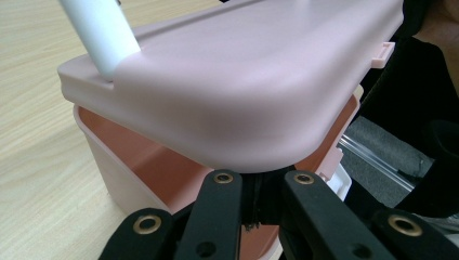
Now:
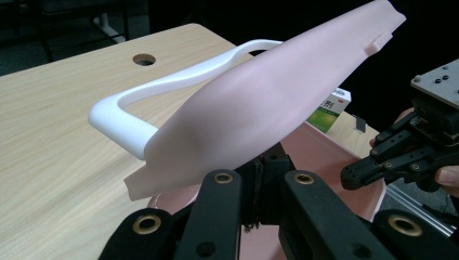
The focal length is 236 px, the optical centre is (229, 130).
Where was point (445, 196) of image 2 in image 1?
[418, 162]
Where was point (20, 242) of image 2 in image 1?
out of view
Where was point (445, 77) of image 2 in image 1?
out of view
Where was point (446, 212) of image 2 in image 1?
[418, 177]
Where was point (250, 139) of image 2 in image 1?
moved
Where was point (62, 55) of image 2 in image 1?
hidden
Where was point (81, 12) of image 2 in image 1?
out of view
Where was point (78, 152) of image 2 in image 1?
[24, 86]
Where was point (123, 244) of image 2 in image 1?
on the gripper
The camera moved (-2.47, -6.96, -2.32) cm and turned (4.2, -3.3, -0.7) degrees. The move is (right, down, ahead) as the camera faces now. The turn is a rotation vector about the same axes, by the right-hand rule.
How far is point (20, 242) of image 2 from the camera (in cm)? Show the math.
Same point in image 1: out of view, so can't triangulate
Depth ≈ 25.8 cm
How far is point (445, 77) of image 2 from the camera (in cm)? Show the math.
Same point in image 1: out of view, so can't triangulate
Depth ≈ 21.9 cm
